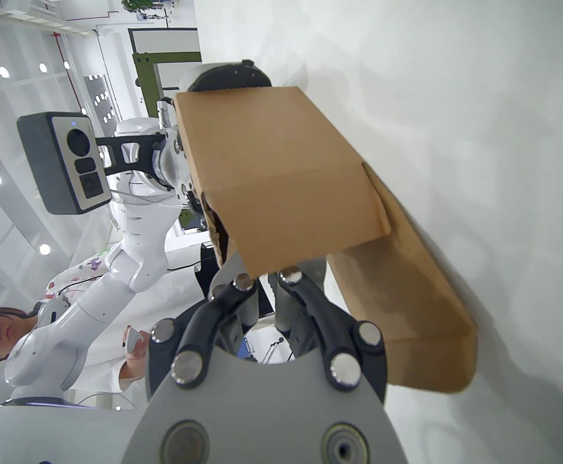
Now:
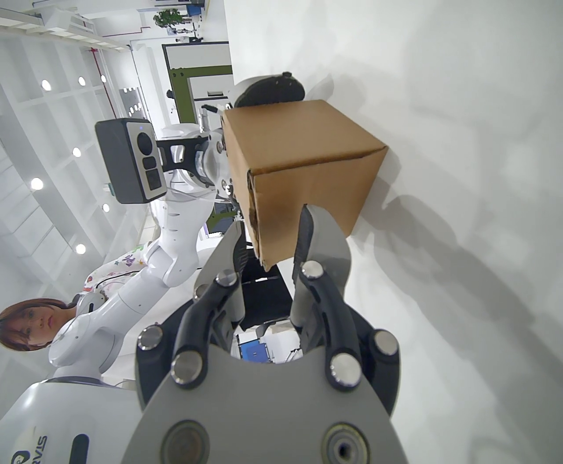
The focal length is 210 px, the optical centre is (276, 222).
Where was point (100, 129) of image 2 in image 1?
[22, 125]
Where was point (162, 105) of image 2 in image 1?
[132, 94]
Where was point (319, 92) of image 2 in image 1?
[291, 86]
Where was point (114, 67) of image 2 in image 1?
[78, 52]
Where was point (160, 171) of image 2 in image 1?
[102, 174]
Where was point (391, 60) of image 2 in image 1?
[376, 49]
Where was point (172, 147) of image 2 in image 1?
[125, 145]
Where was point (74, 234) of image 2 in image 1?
[36, 233]
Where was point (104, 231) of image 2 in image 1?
[69, 229]
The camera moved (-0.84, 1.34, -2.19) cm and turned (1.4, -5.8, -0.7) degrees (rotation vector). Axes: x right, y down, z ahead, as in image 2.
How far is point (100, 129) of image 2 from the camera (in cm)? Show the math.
Same point in image 1: (22, 125)
Lens distortion: too large to triangulate
Estimated depth ~ 14.8 cm
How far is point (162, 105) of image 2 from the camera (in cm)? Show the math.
Same point in image 1: (132, 94)
Lens distortion: too large to triangulate
Estimated depth ~ 570.1 cm
